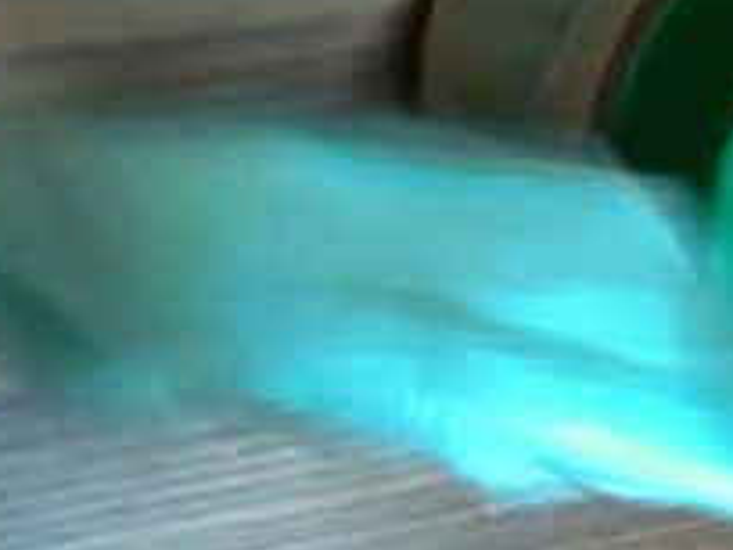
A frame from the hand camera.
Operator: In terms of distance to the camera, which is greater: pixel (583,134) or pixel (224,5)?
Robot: pixel (224,5)
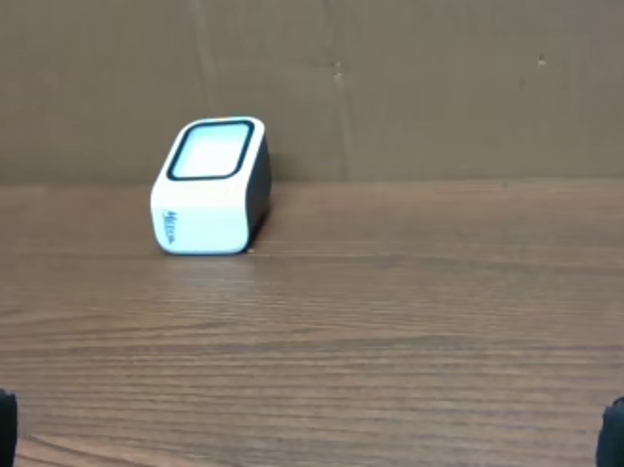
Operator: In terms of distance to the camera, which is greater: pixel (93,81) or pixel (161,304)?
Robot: pixel (93,81)
